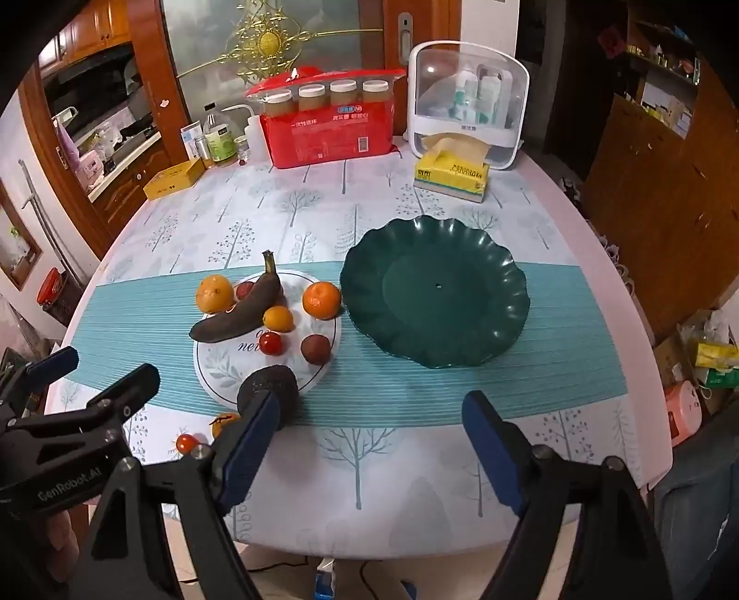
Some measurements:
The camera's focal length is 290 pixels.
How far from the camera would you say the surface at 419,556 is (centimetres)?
approx. 19.1 cm
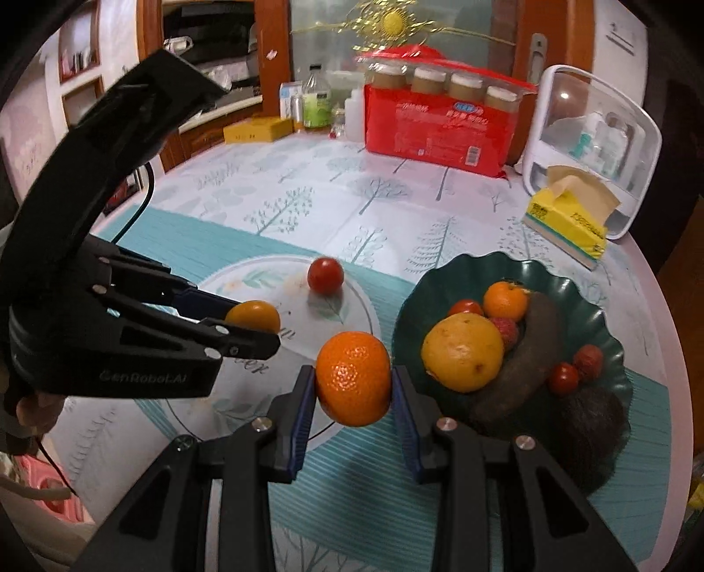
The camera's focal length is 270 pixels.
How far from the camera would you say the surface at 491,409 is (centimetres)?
approx. 14.0 cm
